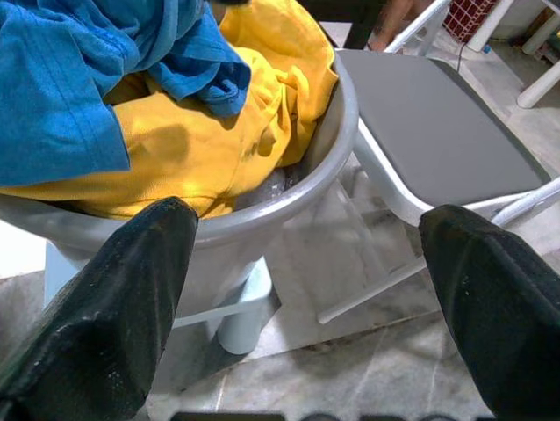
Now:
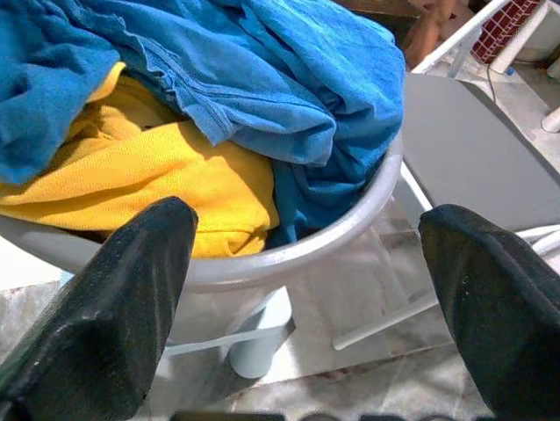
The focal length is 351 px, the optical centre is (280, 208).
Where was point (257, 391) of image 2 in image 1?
[246, 366]
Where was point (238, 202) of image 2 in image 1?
[202, 170]
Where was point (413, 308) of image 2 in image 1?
[393, 280]
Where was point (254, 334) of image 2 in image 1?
[238, 307]
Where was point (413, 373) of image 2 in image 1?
[395, 341]
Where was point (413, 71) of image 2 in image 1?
[386, 50]
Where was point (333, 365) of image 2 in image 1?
[318, 338]
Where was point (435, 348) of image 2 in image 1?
[415, 318]
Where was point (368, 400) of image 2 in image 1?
[352, 368]
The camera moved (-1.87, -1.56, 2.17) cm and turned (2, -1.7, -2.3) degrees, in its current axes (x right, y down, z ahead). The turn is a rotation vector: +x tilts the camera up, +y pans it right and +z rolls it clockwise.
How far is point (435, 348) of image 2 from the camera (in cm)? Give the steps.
Same point in image 1: (415, 318)
Lens distortion: small
With the camera's turn undone = (415, 318) rotated by (-2, 1.7, 2.3) degrees = (424, 339)
Parallax in x = 424 - 435 = -11 px
Pixels from centre = 424 - 280 = 144 px
Depth = (focal length * move right - pixels from centre * move ahead) / parallax = (351 * (-1.87) - 144 * 2.17) / (-11) = (-656.37 - 312.48) / (-11) = -968.85 / (-11) = 88.1 cm
